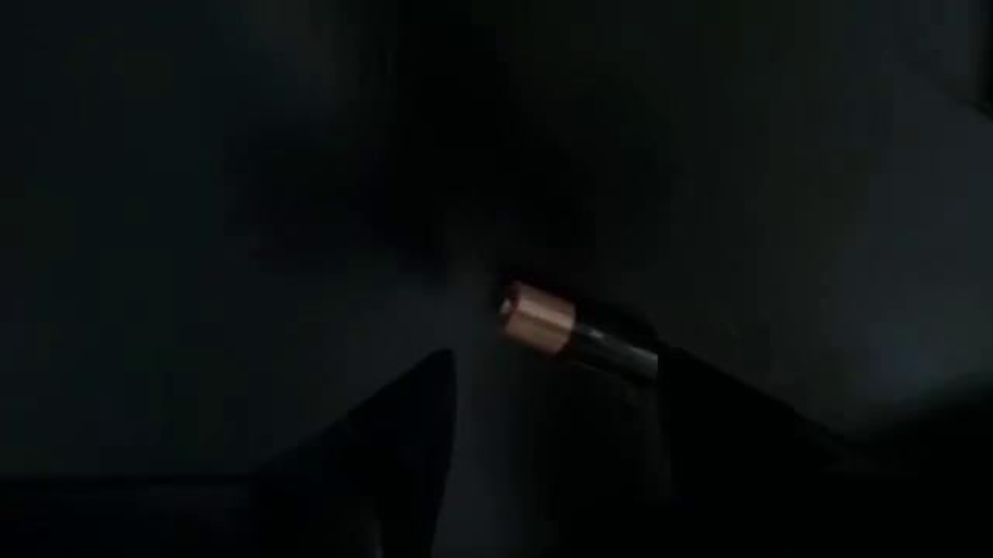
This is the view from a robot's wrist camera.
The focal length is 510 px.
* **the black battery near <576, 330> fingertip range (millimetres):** 24
